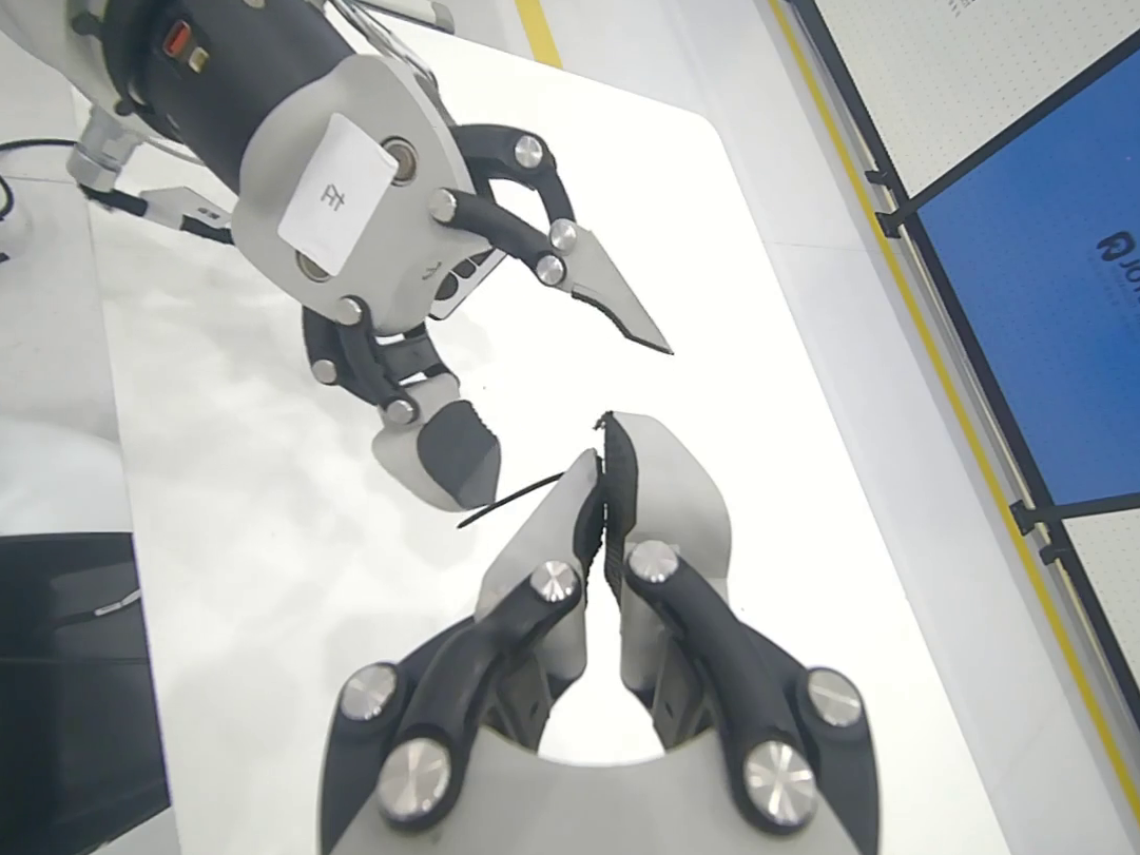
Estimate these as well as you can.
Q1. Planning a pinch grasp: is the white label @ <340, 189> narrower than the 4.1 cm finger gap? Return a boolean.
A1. true

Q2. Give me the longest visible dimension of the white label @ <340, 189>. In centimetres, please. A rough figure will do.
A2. about 4 cm

